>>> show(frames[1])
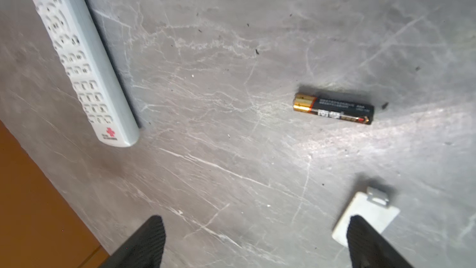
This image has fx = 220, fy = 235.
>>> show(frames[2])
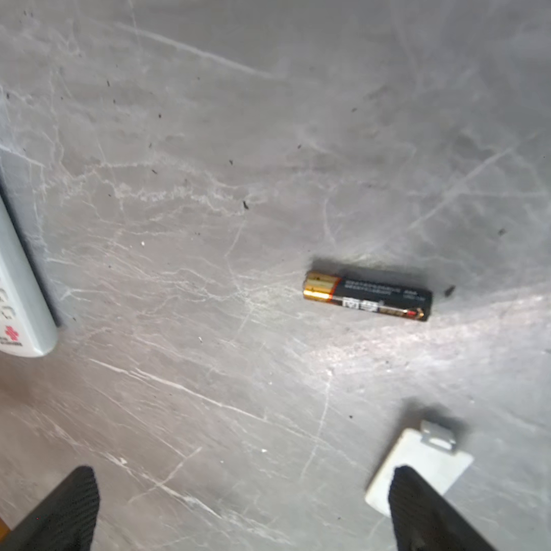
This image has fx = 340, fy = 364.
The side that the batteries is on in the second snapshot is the right.
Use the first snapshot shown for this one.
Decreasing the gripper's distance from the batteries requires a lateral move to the right.
